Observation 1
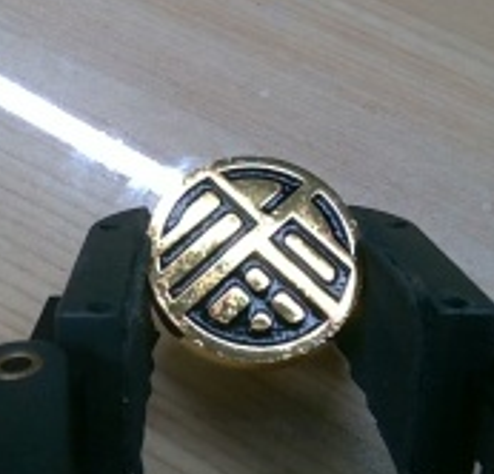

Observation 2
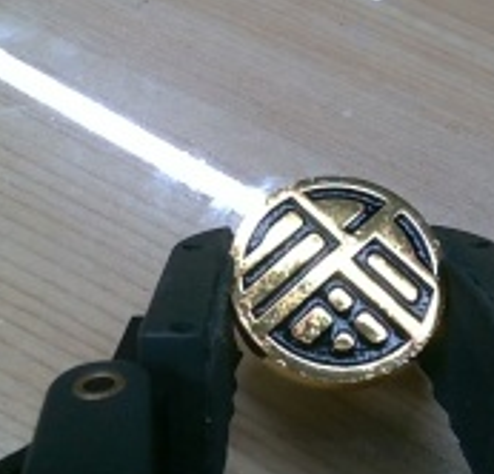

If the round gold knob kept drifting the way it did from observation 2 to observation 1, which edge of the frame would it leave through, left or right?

left

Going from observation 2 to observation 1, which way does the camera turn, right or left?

right

